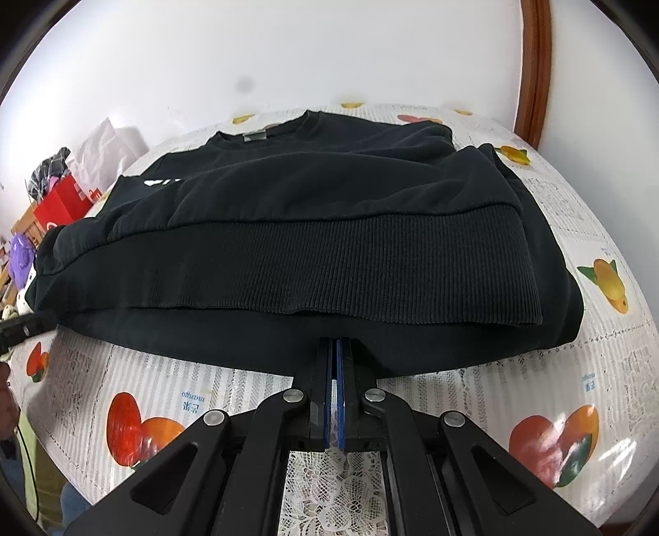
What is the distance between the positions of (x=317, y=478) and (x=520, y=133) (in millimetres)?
718

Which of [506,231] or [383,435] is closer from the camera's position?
[383,435]

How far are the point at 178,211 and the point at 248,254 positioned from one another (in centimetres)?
6.7

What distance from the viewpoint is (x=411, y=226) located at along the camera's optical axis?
11.1 cm

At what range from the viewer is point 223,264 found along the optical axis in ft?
0.392

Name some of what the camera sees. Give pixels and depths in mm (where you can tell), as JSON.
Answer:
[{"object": "red bag", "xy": [58, 210]}, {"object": "fruit-print tablecloth", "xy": [536, 371], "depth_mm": 107}, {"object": "white plastic bag", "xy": [103, 153]}, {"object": "black sweatshirt", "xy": [330, 198], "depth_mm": 126}]

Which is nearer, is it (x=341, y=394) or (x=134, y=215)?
(x=341, y=394)

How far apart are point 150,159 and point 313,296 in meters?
0.590

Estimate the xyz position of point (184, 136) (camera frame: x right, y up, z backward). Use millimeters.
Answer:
(-375, 362, -474)

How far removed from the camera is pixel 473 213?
0.344 ft

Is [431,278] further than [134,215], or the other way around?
[134,215]

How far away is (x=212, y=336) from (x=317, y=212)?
8.3 centimetres

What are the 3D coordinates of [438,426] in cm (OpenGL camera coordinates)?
(3.3, -4.5, -6.6)

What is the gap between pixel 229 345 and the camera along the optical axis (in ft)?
0.390

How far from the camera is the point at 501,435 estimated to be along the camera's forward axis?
91mm

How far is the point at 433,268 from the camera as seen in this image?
106 mm

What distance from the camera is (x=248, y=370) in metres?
0.128

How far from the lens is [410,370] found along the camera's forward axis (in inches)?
4.27
